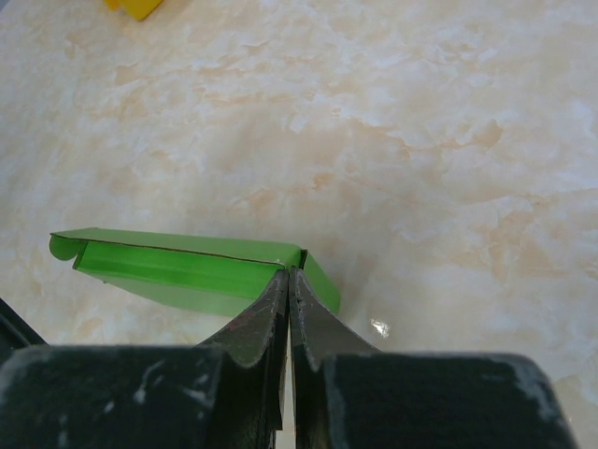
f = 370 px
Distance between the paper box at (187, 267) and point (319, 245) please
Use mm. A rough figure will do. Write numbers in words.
one hundred millimetres

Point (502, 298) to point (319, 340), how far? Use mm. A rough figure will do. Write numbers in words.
one hundred sixty-three millimetres

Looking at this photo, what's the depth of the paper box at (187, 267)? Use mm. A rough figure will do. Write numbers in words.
one hundred seventy-one millimetres

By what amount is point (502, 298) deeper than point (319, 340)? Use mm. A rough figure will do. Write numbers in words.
one hundred twenty-one millimetres

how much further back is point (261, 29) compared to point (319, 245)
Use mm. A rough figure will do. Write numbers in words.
ninety-one millimetres

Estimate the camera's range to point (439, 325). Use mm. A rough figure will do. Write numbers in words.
two hundred seven millimetres

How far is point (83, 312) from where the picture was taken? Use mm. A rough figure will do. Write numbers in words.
two hundred ninety-one millimetres

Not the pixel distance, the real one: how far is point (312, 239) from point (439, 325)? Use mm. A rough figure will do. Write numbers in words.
ninety-five millimetres

